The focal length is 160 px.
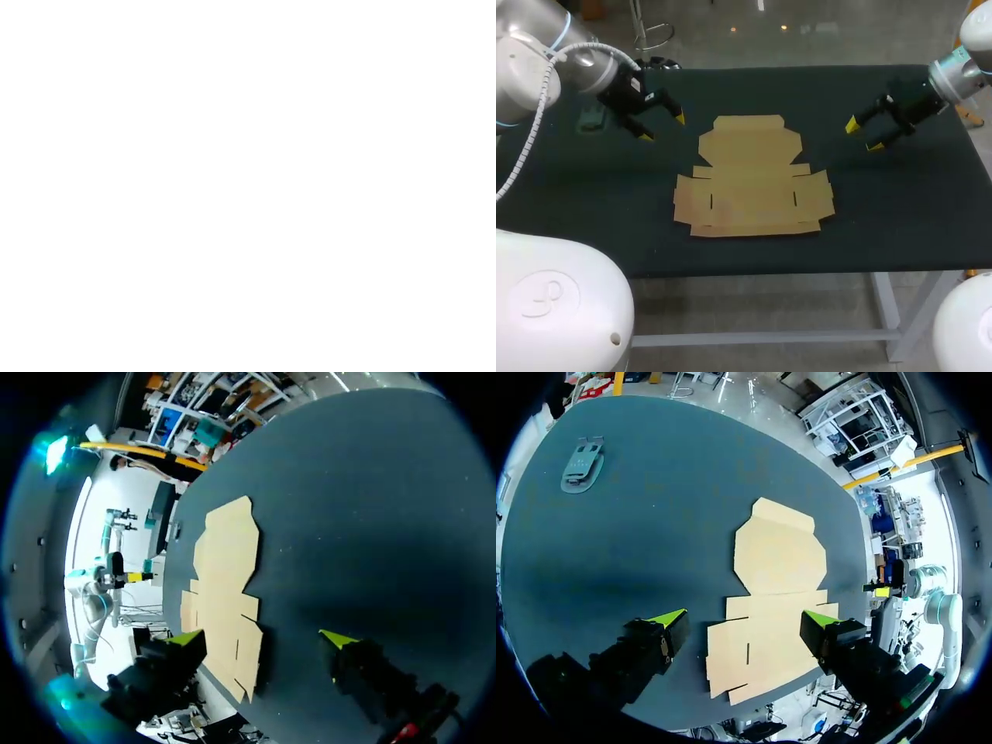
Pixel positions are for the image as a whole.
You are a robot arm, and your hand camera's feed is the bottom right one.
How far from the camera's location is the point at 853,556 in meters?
0.520

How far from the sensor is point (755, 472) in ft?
1.023

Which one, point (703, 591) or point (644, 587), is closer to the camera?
point (644, 587)

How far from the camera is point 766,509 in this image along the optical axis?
30.4 centimetres

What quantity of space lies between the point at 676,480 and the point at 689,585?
164mm

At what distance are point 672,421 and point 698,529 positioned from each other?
0.247m

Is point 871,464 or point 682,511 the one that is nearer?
point 682,511

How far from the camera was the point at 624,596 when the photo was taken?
166 millimetres

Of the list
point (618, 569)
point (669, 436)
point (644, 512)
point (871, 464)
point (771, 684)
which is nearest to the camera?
point (618, 569)

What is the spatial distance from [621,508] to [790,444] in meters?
2.261

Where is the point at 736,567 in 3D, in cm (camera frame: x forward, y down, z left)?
(25.5, 2.2, 1.3)

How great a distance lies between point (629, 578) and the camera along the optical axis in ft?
0.571

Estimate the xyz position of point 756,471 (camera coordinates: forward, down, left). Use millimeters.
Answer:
(314, -173, -23)

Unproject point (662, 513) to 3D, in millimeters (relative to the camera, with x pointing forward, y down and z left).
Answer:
(209, -58, 118)

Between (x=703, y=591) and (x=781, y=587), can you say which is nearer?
(x=703, y=591)

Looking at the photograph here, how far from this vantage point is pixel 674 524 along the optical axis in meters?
0.217

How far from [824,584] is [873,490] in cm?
403.0

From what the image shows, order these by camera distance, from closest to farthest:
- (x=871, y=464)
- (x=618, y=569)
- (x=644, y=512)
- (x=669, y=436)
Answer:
(x=618, y=569) → (x=644, y=512) → (x=669, y=436) → (x=871, y=464)

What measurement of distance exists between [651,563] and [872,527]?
4.636 m

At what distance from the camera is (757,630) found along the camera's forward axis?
26.1 cm

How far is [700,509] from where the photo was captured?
0.241m

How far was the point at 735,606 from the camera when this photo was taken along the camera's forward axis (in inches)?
9.67

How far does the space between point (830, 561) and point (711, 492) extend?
35.5cm
